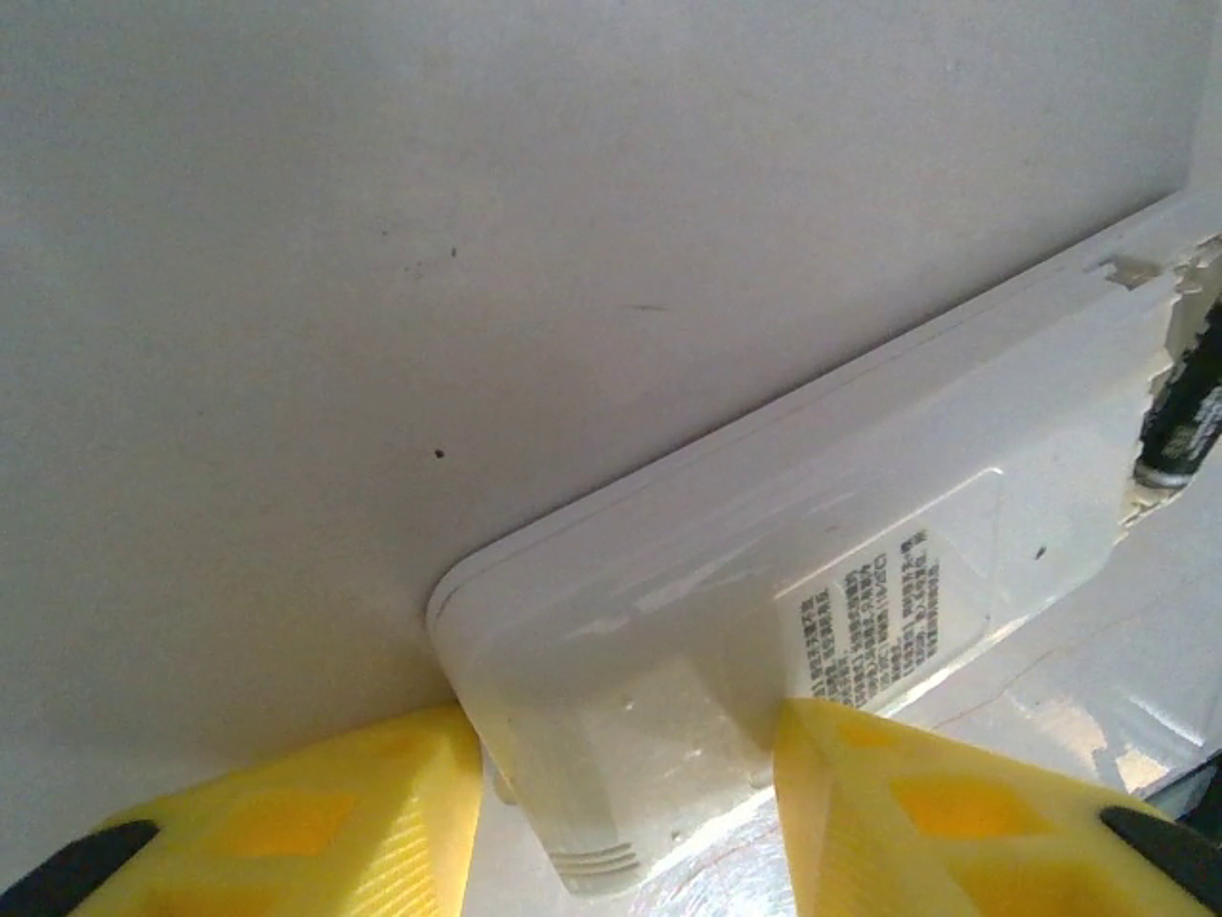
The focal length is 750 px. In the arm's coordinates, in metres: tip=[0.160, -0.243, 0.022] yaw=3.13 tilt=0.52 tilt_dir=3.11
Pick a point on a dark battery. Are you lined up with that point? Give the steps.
Dark battery: at (1184, 409)
Spot straight below the gripper: (624, 737)
Gap right in the picture ≈ 0.090 m
Gap up in the picture ≈ 0.029 m
Picture right, in the arm's axes = (cos(yaw), sin(yaw)) = (cos(3.13), sin(3.13)) = (-1.000, 0.012)
Picture up, in the arm's axes = (-sin(yaw), cos(yaw)) = (-0.012, -1.000)
Move = gap right · picture right + gap up · picture up = 0.090 · (-1.000, 0.012) + 0.029 · (-0.012, -1.000) = (-0.090, -0.028) m
Target = tip + move = (0.160, -0.243) + (-0.090, -0.028) = (0.070, -0.271) m
Distance to move = √((-0.090)² + (-0.028)²) = 0.094 m
Lined up (within 0.02 m)? 0.094 ≥ 0.02, so no
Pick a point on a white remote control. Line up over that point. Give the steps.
White remote control: at (802, 554)
Spot straight below the gripper: (624, 737)
Gap right in the picture ≈ 0.018 m
Gap up in the picture ≈ 0.026 m
Picture right, in the arm's axes = (cos(yaw), sin(yaw)) = (cos(3.13), sin(3.13)) = (-1.000, 0.012)
Picture up, in the arm's axes = (-sin(yaw), cos(yaw)) = (-0.012, -1.000)
Move = gap right · picture right + gap up · picture up = 0.018 · (-1.000, 0.012) + 0.026 · (-0.012, -1.000) = (-0.018, -0.026) m
Target = tip + move = (0.160, -0.243) + (-0.018, -0.026) = (0.142, -0.269) m
Distance to move = √((-0.018)² + (-0.026)²) = 0.032 m
Lined up before the move (within 0.02 m)? 0.032 ≥ 0.02, so no
